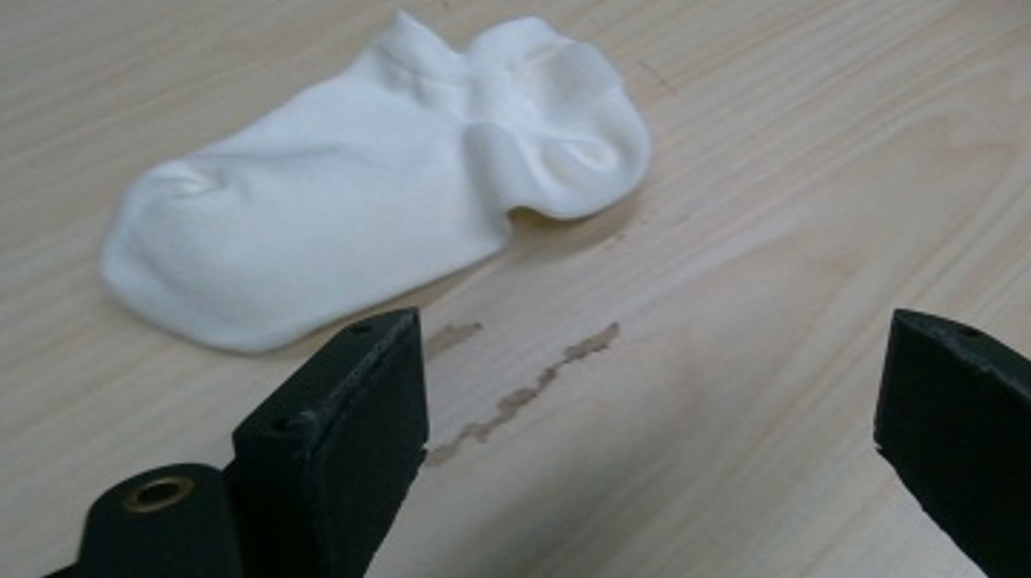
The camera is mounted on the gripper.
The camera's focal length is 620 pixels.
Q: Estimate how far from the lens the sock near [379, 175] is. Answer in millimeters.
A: About 167 mm
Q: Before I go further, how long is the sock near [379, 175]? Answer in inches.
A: About 5.7 in
